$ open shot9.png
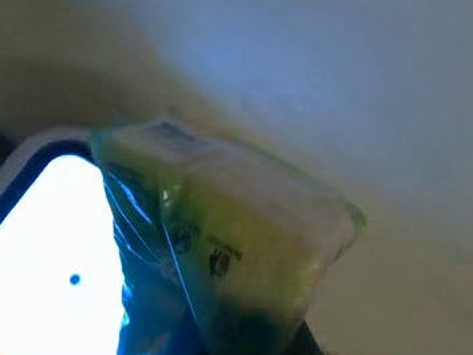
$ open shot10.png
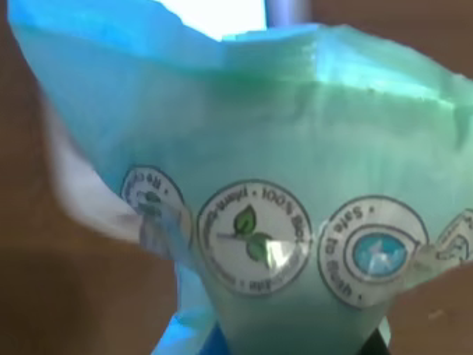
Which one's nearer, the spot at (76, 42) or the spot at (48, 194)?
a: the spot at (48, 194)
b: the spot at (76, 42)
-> b
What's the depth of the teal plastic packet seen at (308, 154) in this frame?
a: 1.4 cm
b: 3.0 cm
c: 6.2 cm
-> c
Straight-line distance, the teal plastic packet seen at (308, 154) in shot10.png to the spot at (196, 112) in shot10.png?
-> 1.8 cm
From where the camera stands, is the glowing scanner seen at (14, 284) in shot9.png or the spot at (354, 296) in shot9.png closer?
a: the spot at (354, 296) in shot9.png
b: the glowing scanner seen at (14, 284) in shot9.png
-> b
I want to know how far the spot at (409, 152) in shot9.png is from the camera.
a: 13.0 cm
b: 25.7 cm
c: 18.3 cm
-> c
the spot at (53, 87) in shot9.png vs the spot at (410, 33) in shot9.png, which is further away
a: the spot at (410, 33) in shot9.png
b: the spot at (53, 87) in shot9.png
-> b
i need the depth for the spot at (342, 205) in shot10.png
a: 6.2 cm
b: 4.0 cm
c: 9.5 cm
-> a
